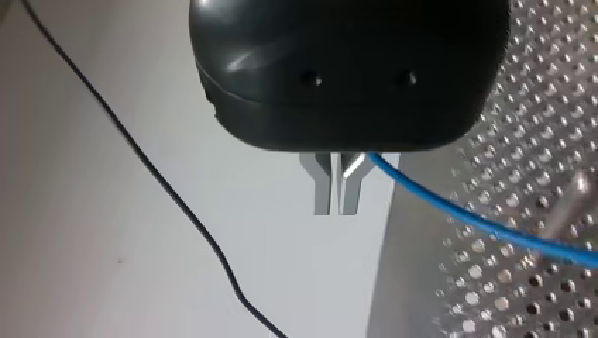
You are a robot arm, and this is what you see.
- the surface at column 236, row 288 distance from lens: 0.378 m
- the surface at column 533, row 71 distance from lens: 0.362 m
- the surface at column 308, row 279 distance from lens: 0.362 m
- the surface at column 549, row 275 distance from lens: 0.303 m
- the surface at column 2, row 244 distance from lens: 0.515 m
